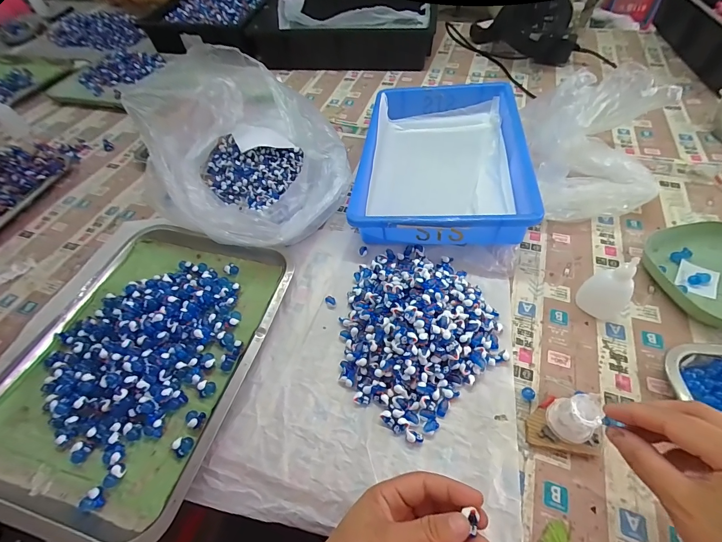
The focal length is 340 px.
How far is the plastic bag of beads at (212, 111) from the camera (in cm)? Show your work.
Edge pixels: (144, 144), (344, 144)
Physical size ≈ 30.2 cm
Apparent size = 344 − 144 = 200 px
Distance from the camera = focal length × physical size ÷ apparent size = 340 × 30.2 ÷ 200 = 51.3 cm
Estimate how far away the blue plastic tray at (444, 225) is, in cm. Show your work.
Edge pixels: (347, 207), (543, 205)
Physical size ≈ 32.0 cm
Apparent size = √((543 − 347)² + (207 − 205)²) = 196 px
Distance from the camera = focal length × physical size ÷ apparent size = 340 × 32.0 ÷ 196 = 55.5 cm
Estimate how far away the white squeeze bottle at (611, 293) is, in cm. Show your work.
Edge pixels: (639, 258), (585, 312)
Physical size ≈ 8.6 cm
Apparent size = √((639 − 585)² + (312 − 258)²) = 76 px
Distance from the camera = focal length × physical size ÷ apparent size = 340 × 8.6 ÷ 76 = 38.5 cm
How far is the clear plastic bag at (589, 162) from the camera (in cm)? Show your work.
Edge pixels: (526, 104), (675, 103)
Physical size ≈ 21.9 cm
Apparent size = √((675 − 526)² + (104 − 103)²) = 149 px
Distance from the camera = focal length × physical size ÷ apparent size = 340 × 21.9 ÷ 149 = 50.0 cm
